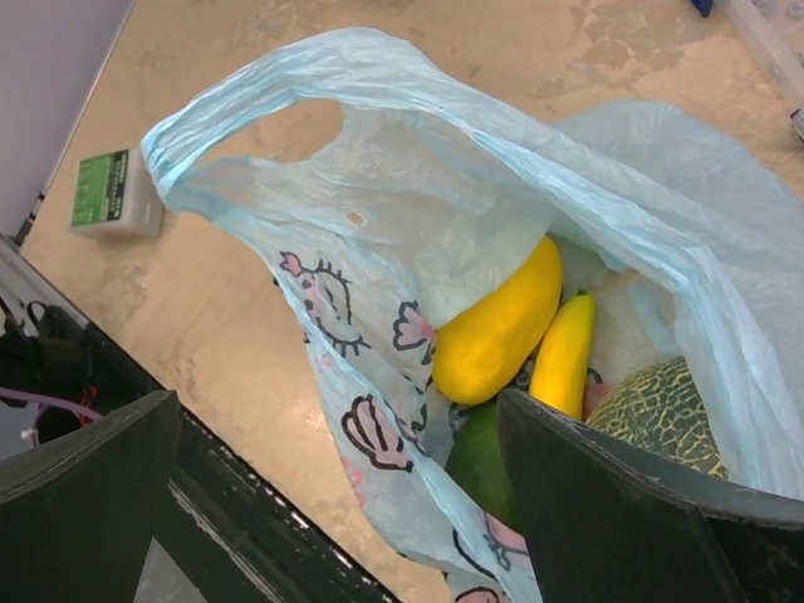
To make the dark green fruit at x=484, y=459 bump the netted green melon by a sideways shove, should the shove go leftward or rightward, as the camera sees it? rightward
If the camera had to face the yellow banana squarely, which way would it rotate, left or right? right
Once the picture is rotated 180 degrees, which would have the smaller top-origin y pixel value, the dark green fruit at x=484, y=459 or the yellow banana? the dark green fruit
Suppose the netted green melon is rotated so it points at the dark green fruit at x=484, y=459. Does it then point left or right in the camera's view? left
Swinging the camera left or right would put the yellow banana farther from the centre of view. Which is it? left
